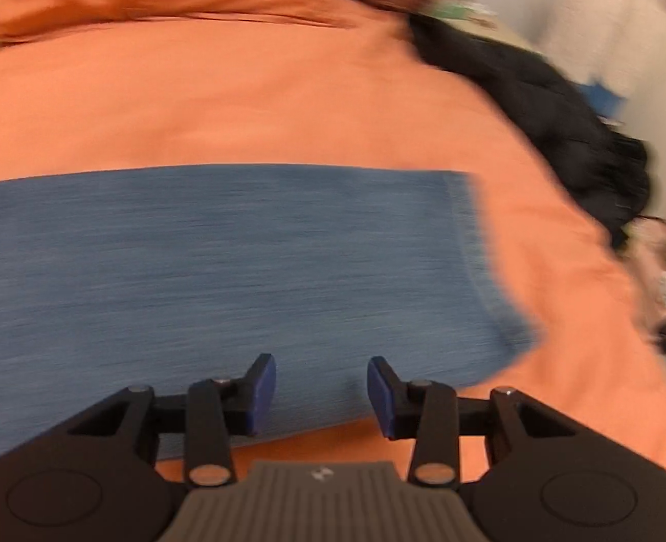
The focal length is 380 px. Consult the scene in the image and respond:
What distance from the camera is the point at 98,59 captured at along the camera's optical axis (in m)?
0.354

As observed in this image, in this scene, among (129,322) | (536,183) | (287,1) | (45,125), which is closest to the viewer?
(129,322)

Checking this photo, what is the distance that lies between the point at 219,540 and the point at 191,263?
206 mm

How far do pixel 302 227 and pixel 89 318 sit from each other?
6.05 inches

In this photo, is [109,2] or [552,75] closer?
[109,2]

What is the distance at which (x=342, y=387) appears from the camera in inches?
7.94

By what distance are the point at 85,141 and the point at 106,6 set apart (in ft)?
1.040

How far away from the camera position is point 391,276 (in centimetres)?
24.9

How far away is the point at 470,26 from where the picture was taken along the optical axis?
0.702 metres

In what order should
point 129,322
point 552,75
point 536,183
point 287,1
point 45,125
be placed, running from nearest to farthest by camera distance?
point 129,322
point 45,125
point 536,183
point 287,1
point 552,75

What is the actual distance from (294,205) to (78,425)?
220 millimetres

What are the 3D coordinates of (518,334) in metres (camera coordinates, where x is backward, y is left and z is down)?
(-0.243, -0.131, 0.044)

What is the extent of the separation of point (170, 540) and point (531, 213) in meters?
0.371

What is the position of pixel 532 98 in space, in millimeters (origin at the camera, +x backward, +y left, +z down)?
(-551, -352, -303)

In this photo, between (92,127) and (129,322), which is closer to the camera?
(129,322)

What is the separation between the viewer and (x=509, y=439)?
0.065 meters

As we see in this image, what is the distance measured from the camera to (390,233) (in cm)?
27.1

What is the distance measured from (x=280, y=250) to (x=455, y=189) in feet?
0.545

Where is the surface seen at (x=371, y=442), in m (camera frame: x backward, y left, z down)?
(-0.191, -0.021, 0.093)

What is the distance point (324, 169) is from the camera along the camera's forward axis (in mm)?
294

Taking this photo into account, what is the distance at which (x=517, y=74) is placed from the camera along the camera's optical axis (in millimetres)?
573

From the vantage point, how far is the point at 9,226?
0.213 m
